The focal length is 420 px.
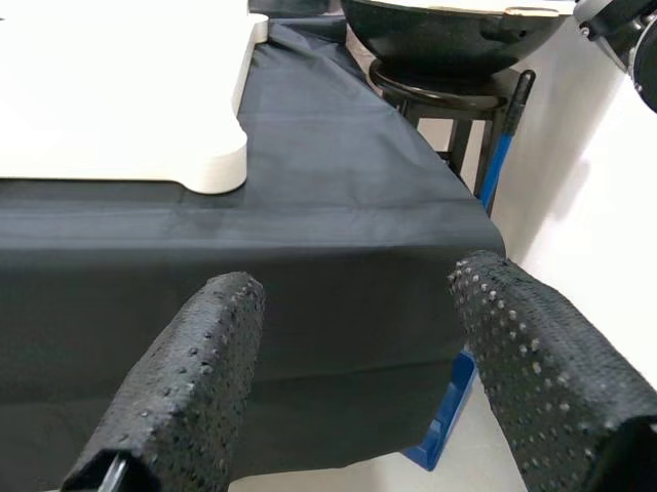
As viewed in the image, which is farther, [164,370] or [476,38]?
[476,38]

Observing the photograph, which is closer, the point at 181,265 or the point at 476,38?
the point at 181,265

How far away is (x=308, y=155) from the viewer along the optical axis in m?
0.400

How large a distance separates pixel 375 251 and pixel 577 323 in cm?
23.0

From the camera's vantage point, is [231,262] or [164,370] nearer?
[164,370]

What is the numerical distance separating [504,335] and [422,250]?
230mm

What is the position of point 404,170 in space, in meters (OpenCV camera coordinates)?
(0.066, -0.071, 0.386)

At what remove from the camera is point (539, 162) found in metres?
0.797

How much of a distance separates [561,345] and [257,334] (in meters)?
0.062

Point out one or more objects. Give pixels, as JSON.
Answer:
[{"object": "dark wok", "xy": [453, 31]}]

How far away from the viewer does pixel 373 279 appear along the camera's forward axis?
0.311 meters

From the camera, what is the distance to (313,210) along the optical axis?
326 mm

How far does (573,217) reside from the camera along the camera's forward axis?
0.723 metres

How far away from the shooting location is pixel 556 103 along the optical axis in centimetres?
74.2

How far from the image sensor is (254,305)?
93 millimetres

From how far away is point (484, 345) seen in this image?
88 mm

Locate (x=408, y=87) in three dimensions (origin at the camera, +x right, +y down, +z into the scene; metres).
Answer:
(0.110, -0.235, 0.612)
